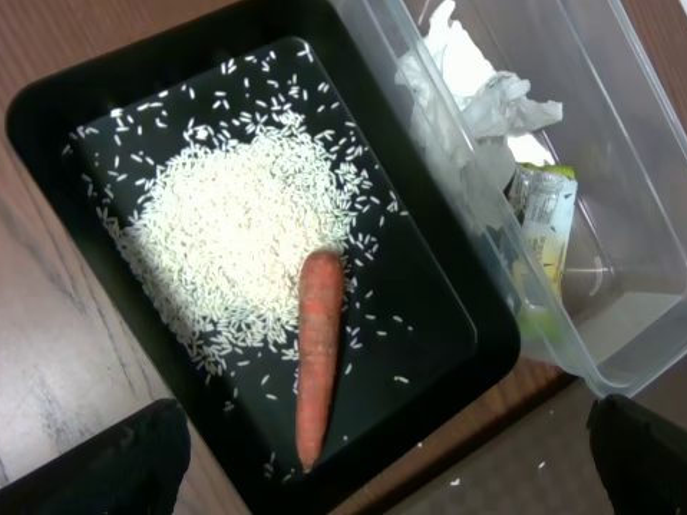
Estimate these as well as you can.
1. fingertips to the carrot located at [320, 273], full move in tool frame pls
Left: 1.5 inches, then down: 2.2 inches, then forward: 6.7 inches
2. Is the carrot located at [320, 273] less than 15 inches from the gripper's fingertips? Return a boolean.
True
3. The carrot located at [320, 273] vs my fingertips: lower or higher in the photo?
Higher
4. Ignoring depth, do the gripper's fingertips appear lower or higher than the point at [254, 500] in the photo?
Higher
